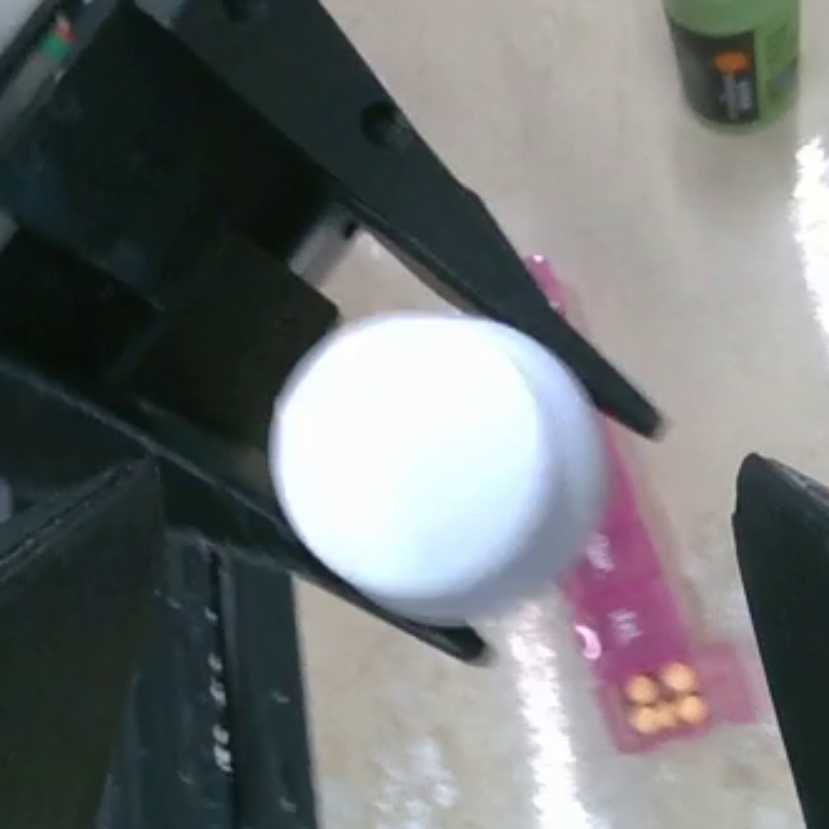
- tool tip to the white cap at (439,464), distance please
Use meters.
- roughly 0.018 m
